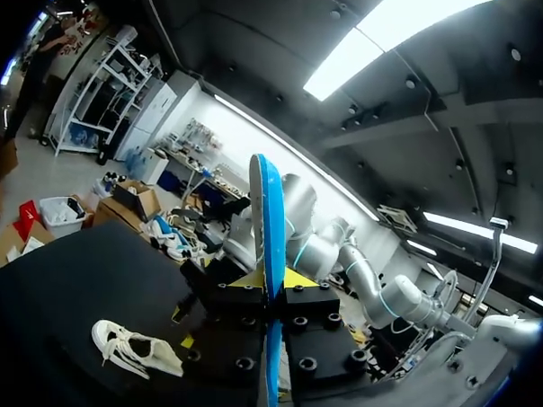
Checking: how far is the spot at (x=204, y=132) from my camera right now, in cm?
~452.4 centimeters
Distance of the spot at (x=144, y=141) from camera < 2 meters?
no
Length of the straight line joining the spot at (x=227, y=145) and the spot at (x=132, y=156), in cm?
~243.6 centimeters
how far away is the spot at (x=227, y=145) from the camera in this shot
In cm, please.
~467.9 centimeters
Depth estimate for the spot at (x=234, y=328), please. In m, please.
~0.064 meters
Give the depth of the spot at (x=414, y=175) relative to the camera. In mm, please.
~3290 millimeters
